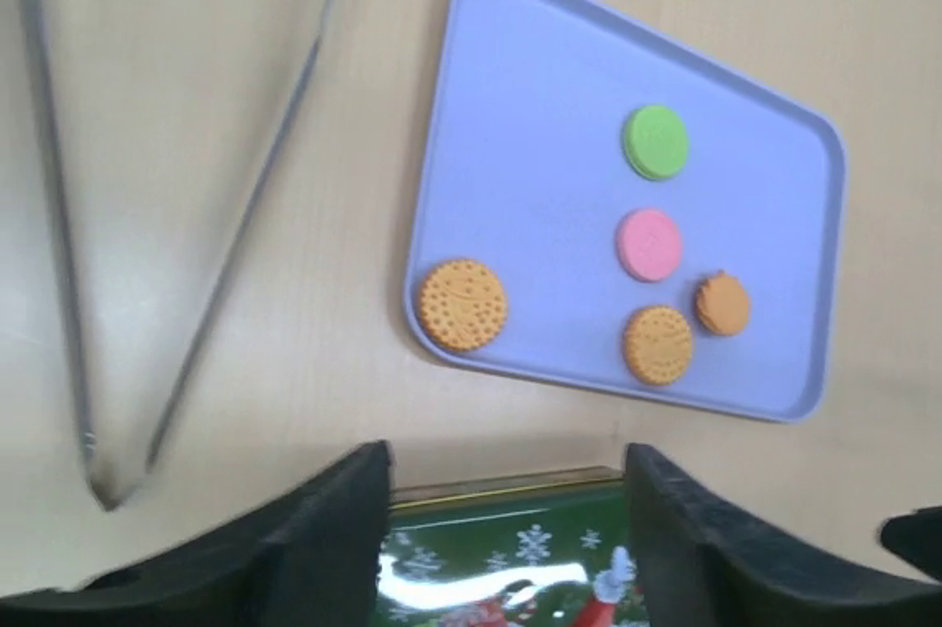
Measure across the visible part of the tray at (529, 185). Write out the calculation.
Physical size ≈ 22.9 cm
Edge pixels: (603, 391), (664, 38)
Size in pixels = √((664 - 603)² + (391 - 38)²) = 358 px
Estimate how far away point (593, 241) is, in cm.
38.4
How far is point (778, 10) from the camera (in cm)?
45.9
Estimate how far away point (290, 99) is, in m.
0.308
